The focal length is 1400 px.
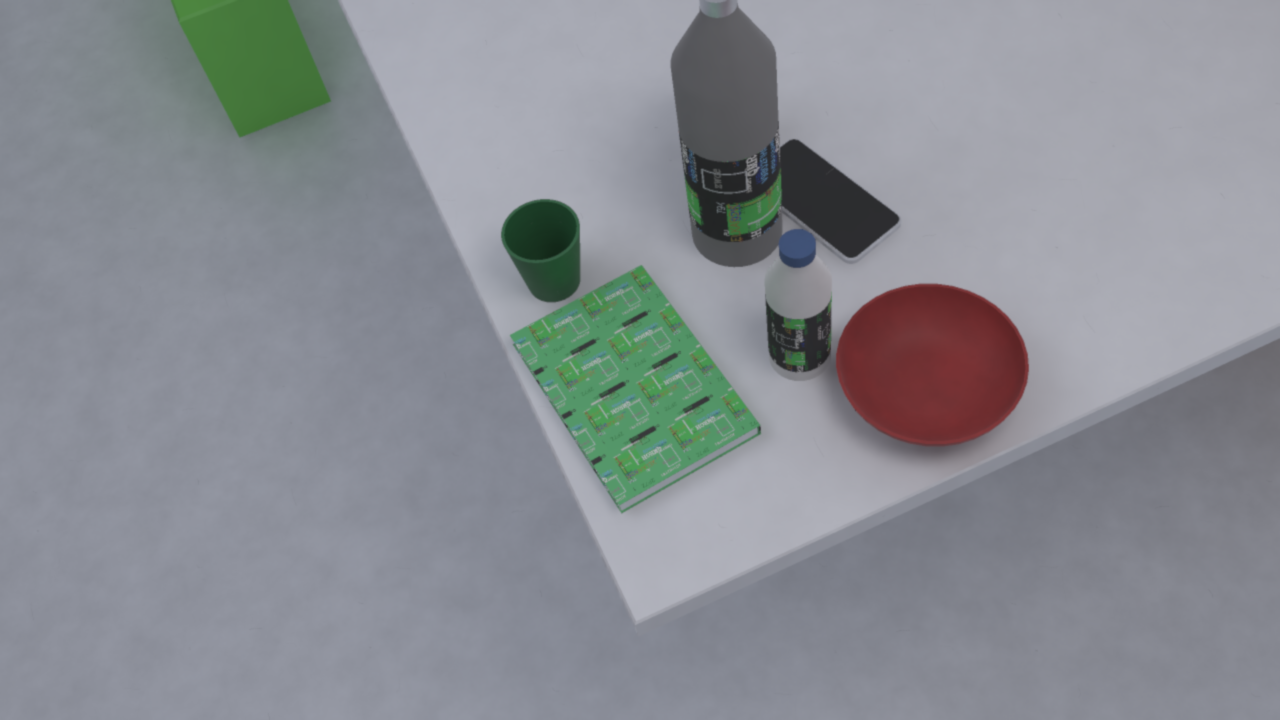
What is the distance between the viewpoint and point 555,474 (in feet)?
6.355

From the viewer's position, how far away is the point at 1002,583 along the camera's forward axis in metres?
1.784

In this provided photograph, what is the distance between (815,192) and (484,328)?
0.831 m

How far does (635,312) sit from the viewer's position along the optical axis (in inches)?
51.17

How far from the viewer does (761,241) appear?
1.311 metres

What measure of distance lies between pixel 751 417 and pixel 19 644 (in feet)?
3.907

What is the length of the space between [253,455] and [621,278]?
2.937ft

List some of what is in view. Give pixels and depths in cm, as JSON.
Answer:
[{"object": "phone", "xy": [832, 204], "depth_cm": 135.2}, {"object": "bottle", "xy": [798, 308], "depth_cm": 116.3}]

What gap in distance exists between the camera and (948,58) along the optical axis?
56.94 inches

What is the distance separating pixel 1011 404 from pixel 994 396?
0.100ft

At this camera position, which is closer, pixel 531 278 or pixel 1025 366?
pixel 1025 366

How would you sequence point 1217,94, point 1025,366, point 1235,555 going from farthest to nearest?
point 1235,555 → point 1217,94 → point 1025,366

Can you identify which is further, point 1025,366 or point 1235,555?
point 1235,555

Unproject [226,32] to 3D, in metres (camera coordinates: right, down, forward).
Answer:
(-0.638, -0.506, 2.163)

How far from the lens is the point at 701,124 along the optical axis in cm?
117.3

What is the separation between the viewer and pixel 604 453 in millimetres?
1224

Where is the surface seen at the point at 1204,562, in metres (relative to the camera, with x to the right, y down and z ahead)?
(0.713, 0.256, 1.769)

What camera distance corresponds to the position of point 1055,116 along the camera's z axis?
4.562 ft
